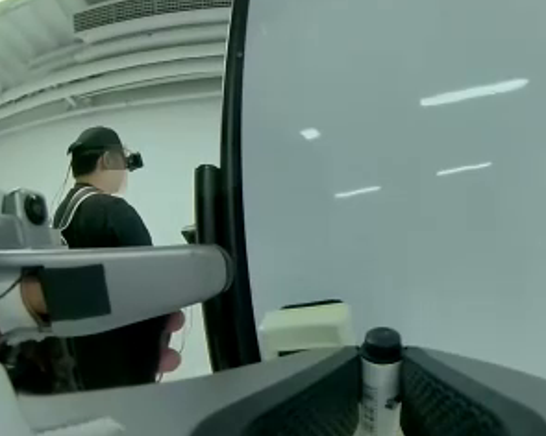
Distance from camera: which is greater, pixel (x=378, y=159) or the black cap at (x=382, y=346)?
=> Pixel (x=378, y=159).
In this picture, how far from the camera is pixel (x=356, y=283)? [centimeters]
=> 20.4 cm.
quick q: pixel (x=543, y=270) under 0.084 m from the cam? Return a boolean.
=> False
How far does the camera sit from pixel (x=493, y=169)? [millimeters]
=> 177 mm.
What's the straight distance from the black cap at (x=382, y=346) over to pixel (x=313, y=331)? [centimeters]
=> 6.4 cm.
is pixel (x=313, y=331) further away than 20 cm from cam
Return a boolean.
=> False
